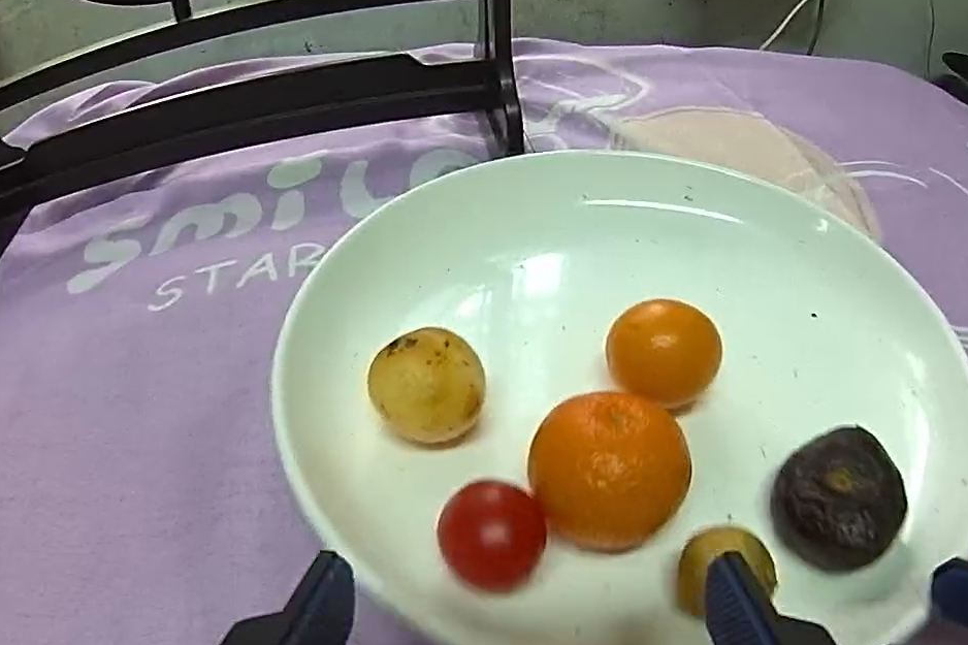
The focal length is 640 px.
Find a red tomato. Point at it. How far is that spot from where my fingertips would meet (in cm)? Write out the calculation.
Where the fingertips would meet: at (524, 559), depth ~ 13.1 cm
Red tomato: at (488, 529), depth ~ 15.9 cm
Forward = object depth - fingertip depth = 15.9 - 13.1 = 2.8 cm
Right of the fingertips ~ -0.9 cm
Down from the fingertips ~ 0.0 cm
Distance = sqrt(forward**2 + right**2 + down**2) = sqrt(2.8**2 + (-0.9)**2 + 0.0**2) = 2.9 cm
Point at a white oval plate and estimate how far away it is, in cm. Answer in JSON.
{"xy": [523, 254], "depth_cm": 27.1}
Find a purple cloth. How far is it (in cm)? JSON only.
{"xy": [47, 502], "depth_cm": 18.7}
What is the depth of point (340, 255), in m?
0.235
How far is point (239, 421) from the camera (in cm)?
21.4
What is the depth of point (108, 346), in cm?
23.6
